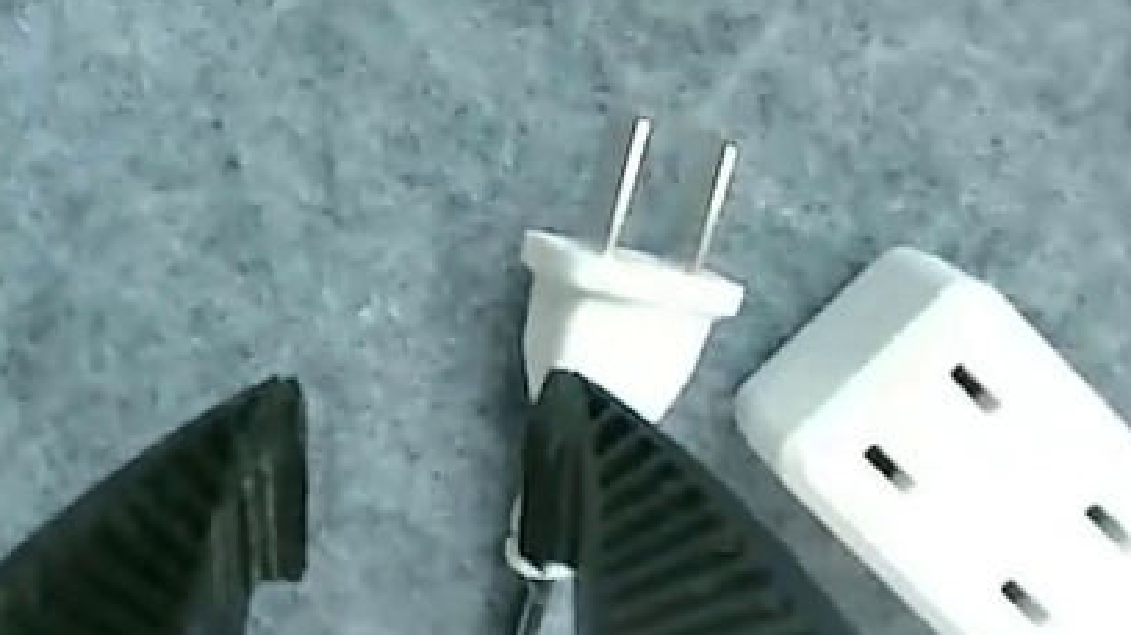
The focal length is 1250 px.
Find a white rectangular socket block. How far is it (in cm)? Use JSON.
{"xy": [979, 481], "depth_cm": 13.9}
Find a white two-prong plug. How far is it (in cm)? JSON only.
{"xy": [627, 298], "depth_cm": 14.7}
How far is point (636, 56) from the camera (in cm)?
16.2
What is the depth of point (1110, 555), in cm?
14.0
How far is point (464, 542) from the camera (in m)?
0.164
